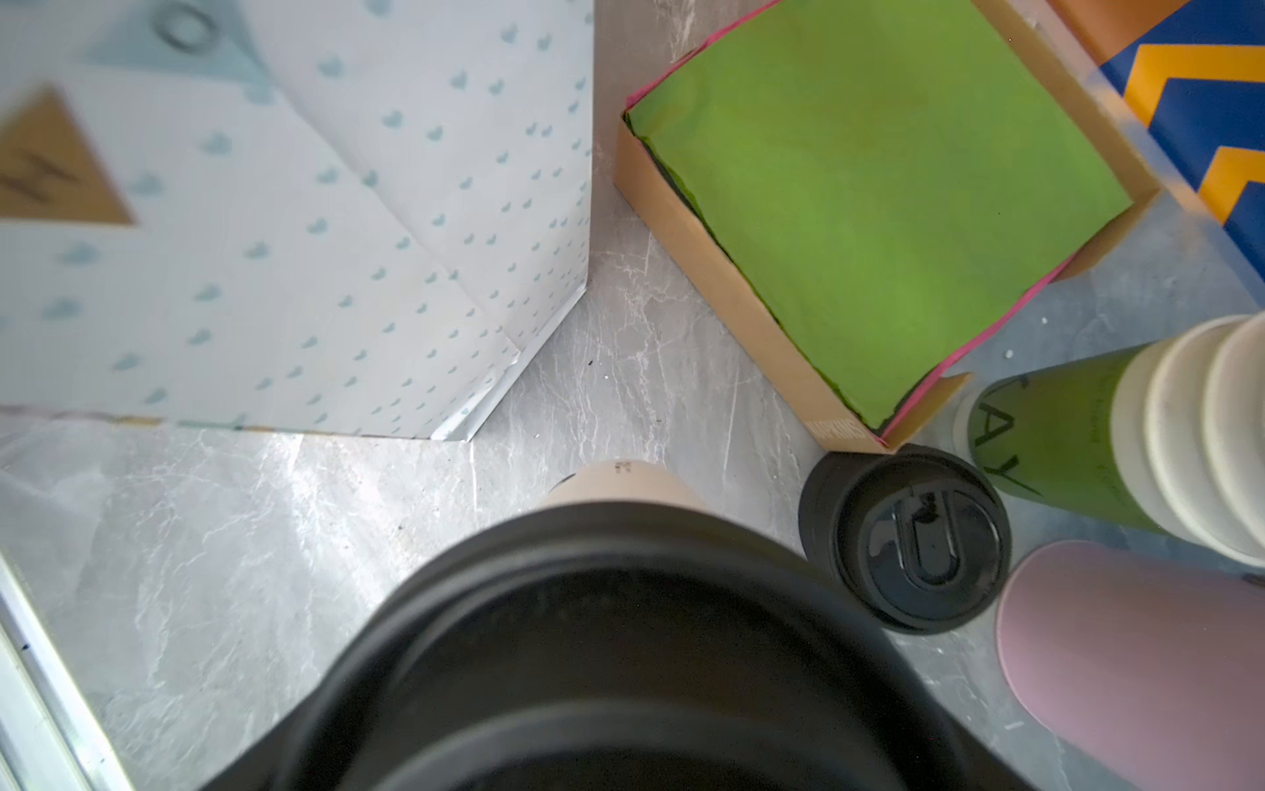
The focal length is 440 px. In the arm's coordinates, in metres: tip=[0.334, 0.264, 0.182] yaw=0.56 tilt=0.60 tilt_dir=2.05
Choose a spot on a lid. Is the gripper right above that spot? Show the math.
Lid: pixel (924, 528)
Going straight down, the gripper lands at: (605, 520)
Error right in the image: about 0.153 m
Error up in the image: about 0.005 m
Image right, in the arm's axes = (cos(yaw), sin(yaw)) = (cos(0.56), sin(0.56)) = (0.847, 0.531)
Image up, in the arm's axes = (-sin(yaw), cos(yaw)) = (-0.531, 0.847)
Move = error right * image right + error up * image up = 0.153 * (0.847, 0.531) + 0.005 * (-0.531, 0.847) = (0.127, 0.085) m
New position = tip + move = (0.334, 0.264) + (0.127, 0.085) = (0.461, 0.349) m
Length of the move = sqrt(0.127^2 + 0.085^2) = 0.153 m
Lined up (within 0.02 m)? 0.153 >= 0.02, so no
